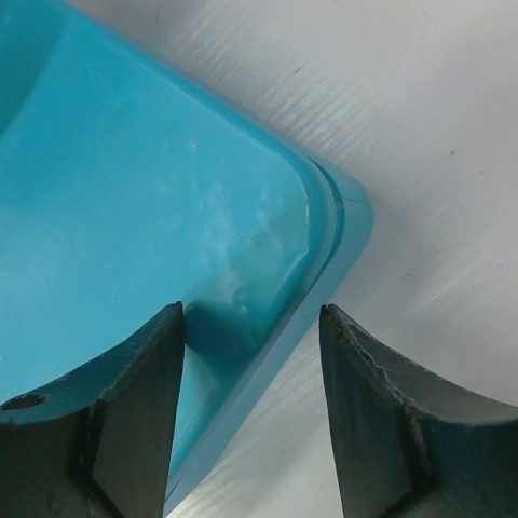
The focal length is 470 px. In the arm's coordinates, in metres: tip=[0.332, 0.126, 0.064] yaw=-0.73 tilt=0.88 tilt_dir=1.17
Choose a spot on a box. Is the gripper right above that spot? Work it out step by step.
Box: at (94, 216)
Where the gripper would land: (251, 313)
Error right in the image ~ -0.058 m
Error up in the image ~ 0.032 m
Image right, in the arm's axes = (cos(yaw), sin(yaw)) = (cos(-0.73), sin(-0.73)) = (0.745, -0.667)
Image up, in the arm's axes = (-sin(yaw), cos(yaw)) = (0.667, 0.745)
Move = error right * image right + error up * image up = -0.058 * (0.745, -0.667) + 0.032 * (0.667, 0.745) = (-0.022, 0.063) m
New position = tip + move = (0.332, 0.126) + (-0.022, 0.063) = (0.310, 0.189) m
Distance to move = sqrt((-0.022)**2 + 0.063**2) = 0.067 m
Lined up (within 0.02 m)? 0.067 >= 0.02, so no
